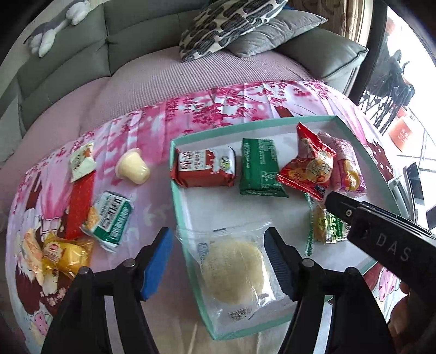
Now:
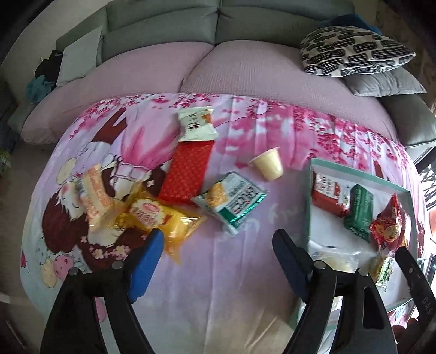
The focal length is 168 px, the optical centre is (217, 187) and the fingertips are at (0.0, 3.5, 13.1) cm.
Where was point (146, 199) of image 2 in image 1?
[51, 241]
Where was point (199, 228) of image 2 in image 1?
[94, 251]
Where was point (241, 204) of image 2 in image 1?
[110, 219]
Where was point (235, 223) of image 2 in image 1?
[109, 237]
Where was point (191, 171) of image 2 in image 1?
[80, 206]
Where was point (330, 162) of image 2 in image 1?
[200, 133]
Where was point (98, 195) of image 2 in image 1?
[33, 253]
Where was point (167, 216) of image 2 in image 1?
[63, 250]
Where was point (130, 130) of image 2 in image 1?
[44, 190]
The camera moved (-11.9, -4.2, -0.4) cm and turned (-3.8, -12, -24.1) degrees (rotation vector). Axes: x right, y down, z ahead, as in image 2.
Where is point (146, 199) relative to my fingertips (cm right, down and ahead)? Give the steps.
In image 1: (51, 241)
Lens distortion: too large to triangulate
Estimated depth ~ 17.9 cm
Right of the camera ~ -8.1 cm
Down from the camera ~ 1.4 cm
Offset = (right, down, depth) - fingertips = (-8.1, 1.4, 17.9) - (0.0, 3.5, 13.1) = (-8.1, -2.1, 4.8) cm
Between the fingers? no
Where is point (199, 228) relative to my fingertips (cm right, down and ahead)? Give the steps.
In image 1: (94, 251)
Lens distortion: too large to triangulate
Estimated depth ~ 20.4 cm
Right of the camera ~ -2.3 cm
Down from the camera ~ 5.1 cm
Offset = (right, down, depth) - fingertips = (-2.3, 5.1, 20.4) - (0.0, 3.5, 13.1) = (-2.3, 1.6, 7.3) cm
Between the fingers? no
